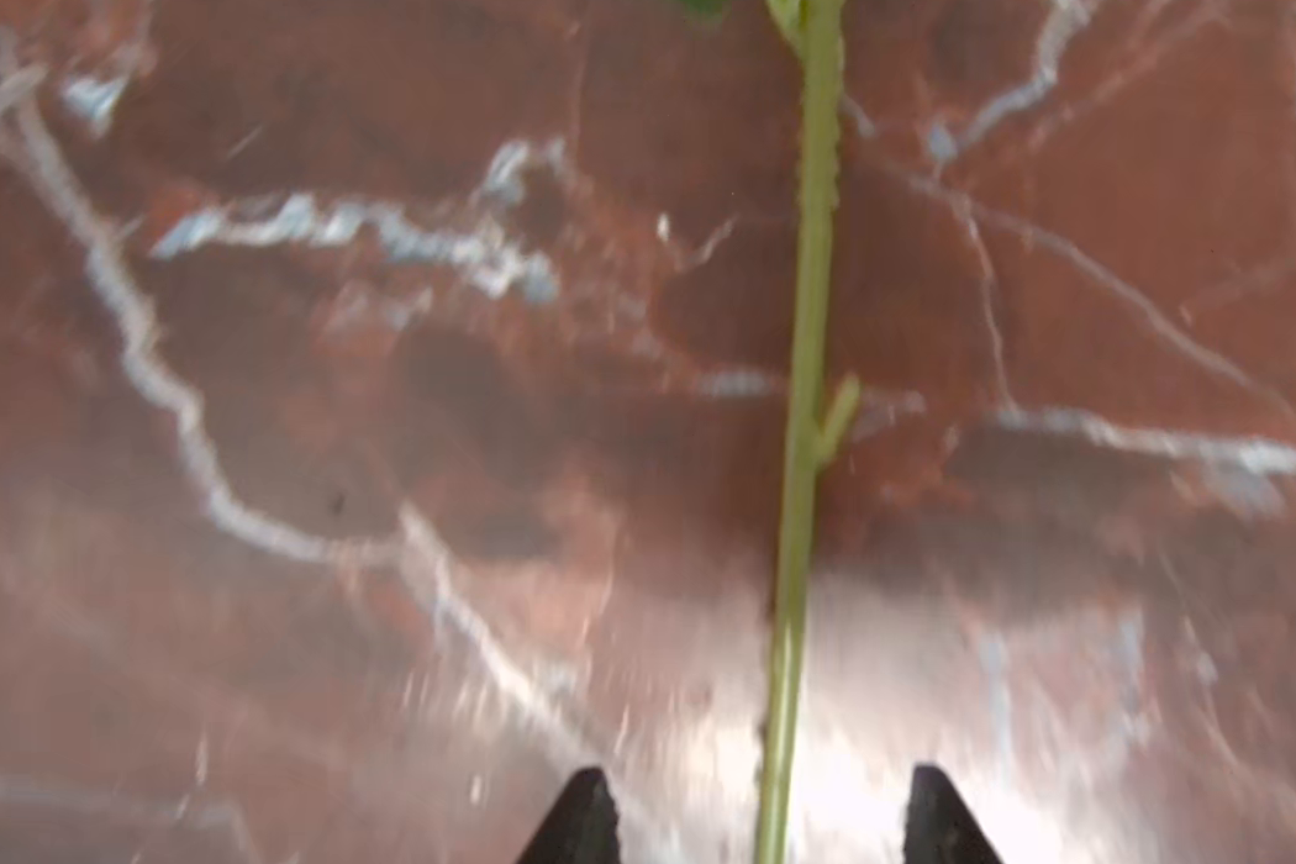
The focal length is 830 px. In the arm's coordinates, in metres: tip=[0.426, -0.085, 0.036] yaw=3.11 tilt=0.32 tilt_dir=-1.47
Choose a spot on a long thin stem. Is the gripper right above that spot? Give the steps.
Long thin stem: pixel (774, 843)
Going straight down, the gripper lands at: (757, 690)
Gap right in the picture ≈ 0.003 m
Gap up in the picture ≈ -0.024 m
Picture right, in the arm's axes = (cos(yaw), sin(yaw)) = (cos(3.11), sin(3.11)) = (-1.000, 0.032)
Picture up, in the arm's axes = (-sin(yaw), cos(yaw)) = (-0.032, -1.000)
Move = gap right · picture right + gap up · picture up = 0.003 · (-1.000, 0.032) + (-0.024) · (-0.032, -1.000) = (-0.002, 0.024) m
Goal = tip + move = (0.426, -0.085) + (-0.002, 0.024) = (0.424, -0.061) m
Length of the move = √((-0.002)² + 0.024²) = 0.024 m
Lined up (within 0.02 m)? 0.024 ≥ 0.02, so no
